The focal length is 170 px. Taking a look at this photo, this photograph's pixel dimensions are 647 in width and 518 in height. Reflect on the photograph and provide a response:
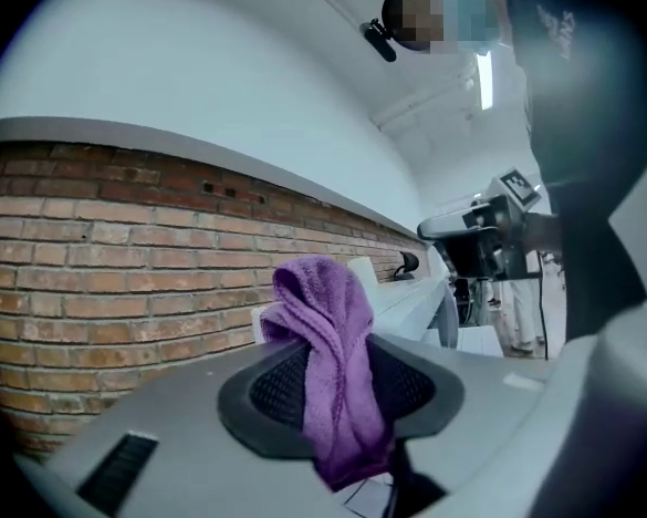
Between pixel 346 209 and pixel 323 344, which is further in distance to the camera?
pixel 346 209

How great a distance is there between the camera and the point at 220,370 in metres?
0.06

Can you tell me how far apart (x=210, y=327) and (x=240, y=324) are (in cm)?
8.8

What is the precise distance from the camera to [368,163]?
43.22 inches

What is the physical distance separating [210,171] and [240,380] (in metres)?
0.64

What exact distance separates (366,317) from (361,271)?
26.21 inches

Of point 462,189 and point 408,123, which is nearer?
point 408,123

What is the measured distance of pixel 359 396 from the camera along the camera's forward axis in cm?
8.7

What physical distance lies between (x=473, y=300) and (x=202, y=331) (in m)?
2.25

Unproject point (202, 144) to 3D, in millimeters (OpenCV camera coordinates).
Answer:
(-329, -302, 342)

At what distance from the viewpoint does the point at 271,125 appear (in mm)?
500

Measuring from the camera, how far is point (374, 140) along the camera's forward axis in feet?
4.59

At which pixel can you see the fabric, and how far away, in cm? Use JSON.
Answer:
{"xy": [333, 358], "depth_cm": 9.3}

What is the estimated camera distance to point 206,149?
0.36m

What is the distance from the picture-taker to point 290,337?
10.1 cm

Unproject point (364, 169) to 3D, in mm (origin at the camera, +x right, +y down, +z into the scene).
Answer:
(268, -595, 1008)

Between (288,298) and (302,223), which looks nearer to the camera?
(288,298)

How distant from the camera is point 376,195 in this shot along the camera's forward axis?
41.80 inches
